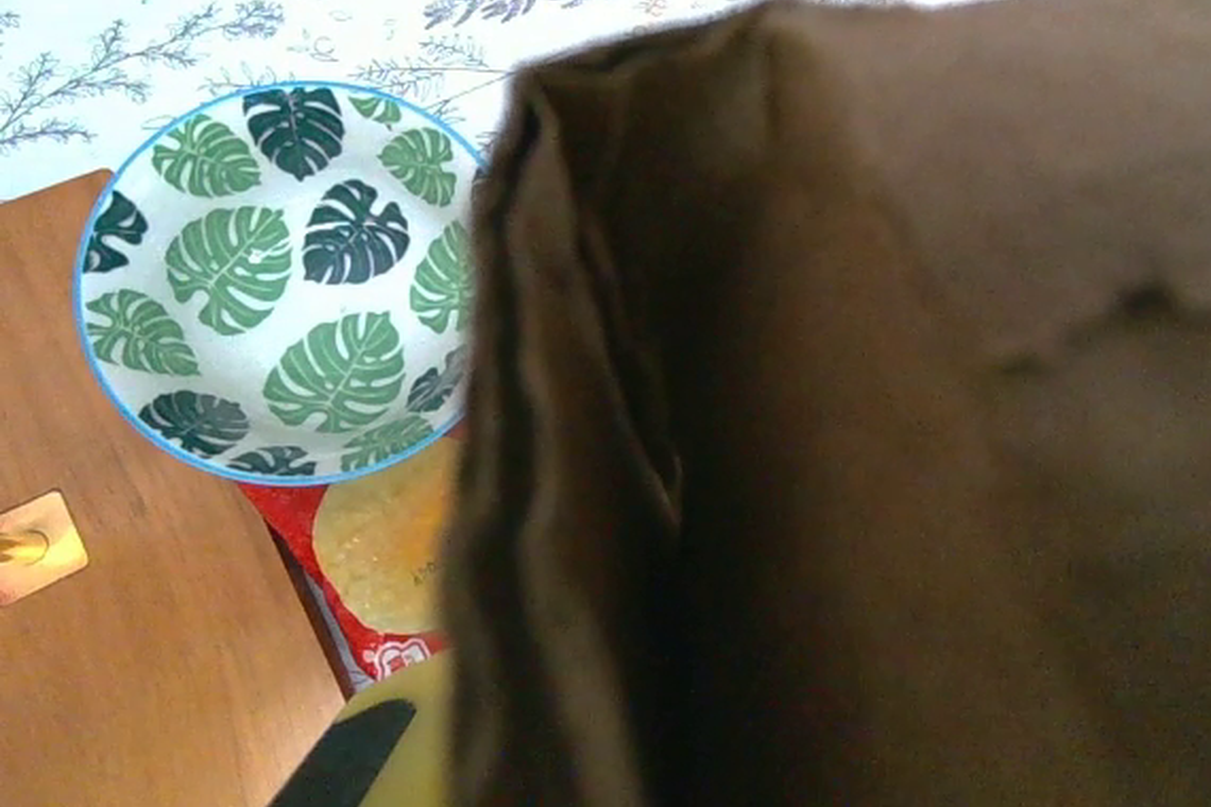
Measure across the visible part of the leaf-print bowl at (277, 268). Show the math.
Real size ≈ 11.9 cm
Edges: (259, 480), (287, 84)
Size in the image = √((287 - 259)² + (480 - 84)²) = 397 px
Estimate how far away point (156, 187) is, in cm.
24.5
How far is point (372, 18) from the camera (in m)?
0.323
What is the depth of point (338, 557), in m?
0.248
